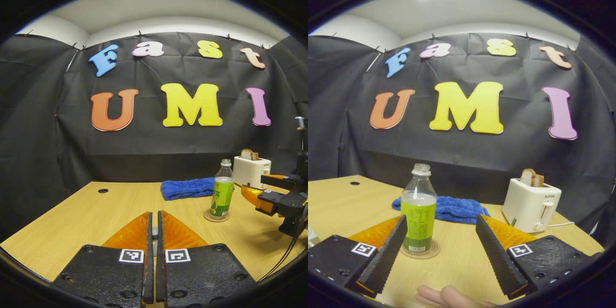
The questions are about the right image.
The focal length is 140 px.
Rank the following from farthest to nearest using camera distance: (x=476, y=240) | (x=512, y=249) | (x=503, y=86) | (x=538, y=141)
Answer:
1. (x=503, y=86)
2. (x=538, y=141)
3. (x=476, y=240)
4. (x=512, y=249)

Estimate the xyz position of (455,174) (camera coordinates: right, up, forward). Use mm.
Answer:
(-29, -100, 607)

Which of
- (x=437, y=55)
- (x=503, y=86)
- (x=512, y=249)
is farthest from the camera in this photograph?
(x=437, y=55)

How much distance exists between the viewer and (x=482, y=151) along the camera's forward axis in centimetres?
58.7

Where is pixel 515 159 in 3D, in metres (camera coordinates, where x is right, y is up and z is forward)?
(0.225, -0.028, 0.549)

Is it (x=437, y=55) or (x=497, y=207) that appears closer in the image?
(x=497, y=207)

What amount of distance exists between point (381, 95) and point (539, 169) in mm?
1096

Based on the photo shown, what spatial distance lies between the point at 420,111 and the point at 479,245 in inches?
28.42

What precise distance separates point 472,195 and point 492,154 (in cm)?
22.3

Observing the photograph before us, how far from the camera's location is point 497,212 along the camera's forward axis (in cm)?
49.3

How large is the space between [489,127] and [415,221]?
0.515 metres

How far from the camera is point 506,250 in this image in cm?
7.1

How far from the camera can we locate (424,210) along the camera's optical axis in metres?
0.194

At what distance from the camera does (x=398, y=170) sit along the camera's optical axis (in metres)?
0.679

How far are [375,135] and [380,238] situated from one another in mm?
861

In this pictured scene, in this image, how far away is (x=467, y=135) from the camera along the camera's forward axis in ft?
2.005

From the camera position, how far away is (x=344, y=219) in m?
0.230

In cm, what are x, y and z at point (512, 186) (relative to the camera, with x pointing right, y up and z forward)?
(18.3, -13.0, 46.3)

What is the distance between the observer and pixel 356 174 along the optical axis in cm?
76.3

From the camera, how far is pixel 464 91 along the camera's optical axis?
25.27 inches

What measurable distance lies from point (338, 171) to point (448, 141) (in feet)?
3.326

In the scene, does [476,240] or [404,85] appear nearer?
[476,240]
